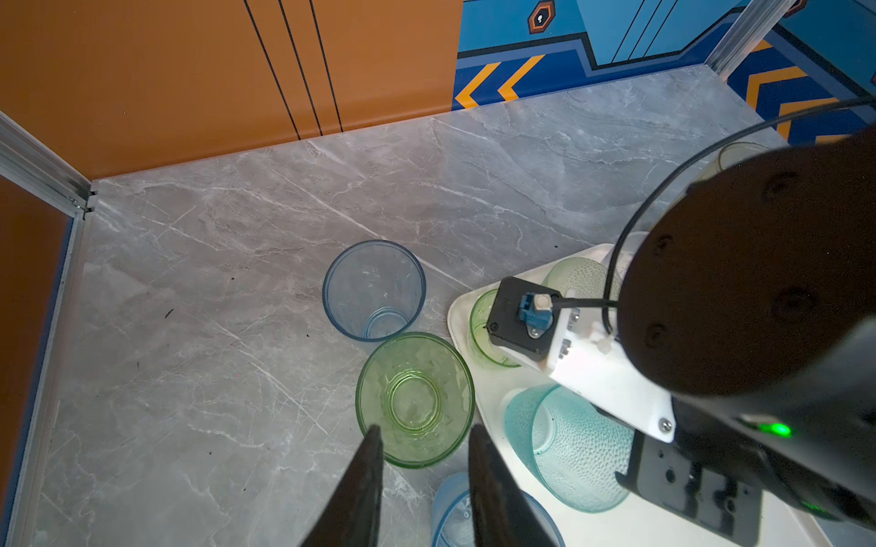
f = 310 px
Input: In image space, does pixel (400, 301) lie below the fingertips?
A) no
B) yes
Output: A
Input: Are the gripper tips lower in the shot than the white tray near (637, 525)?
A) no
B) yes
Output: A
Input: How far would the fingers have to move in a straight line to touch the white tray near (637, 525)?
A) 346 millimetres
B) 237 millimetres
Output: A
